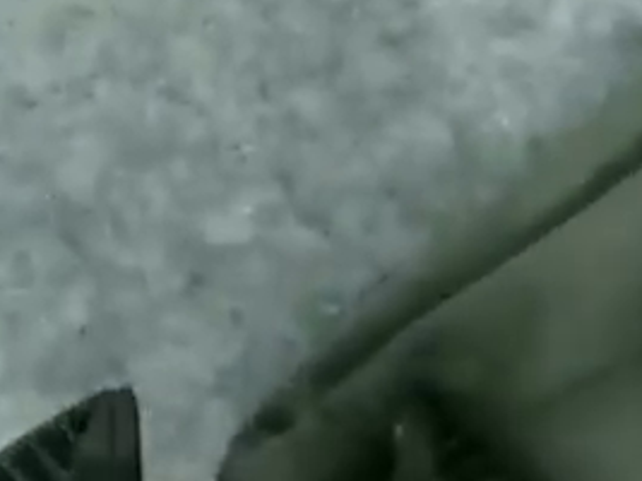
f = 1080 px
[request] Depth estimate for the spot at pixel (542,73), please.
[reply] roughly 12.5 centimetres
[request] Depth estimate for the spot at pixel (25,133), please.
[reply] roughly 12.4 centimetres
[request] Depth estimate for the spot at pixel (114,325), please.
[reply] roughly 12.7 centimetres
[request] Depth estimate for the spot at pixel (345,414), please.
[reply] roughly 12.3 centimetres
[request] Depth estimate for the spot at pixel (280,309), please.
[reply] roughly 12.7 centimetres
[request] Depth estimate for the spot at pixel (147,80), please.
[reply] roughly 12.4 centimetres
